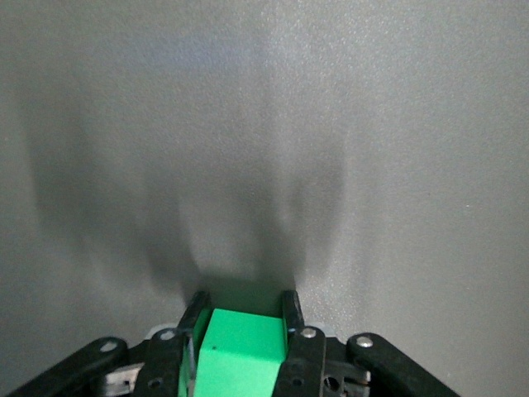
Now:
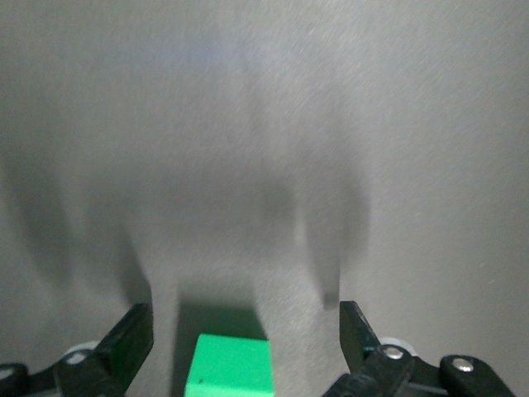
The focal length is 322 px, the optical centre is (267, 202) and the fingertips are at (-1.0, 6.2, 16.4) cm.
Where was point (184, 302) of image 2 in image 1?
[231, 288]
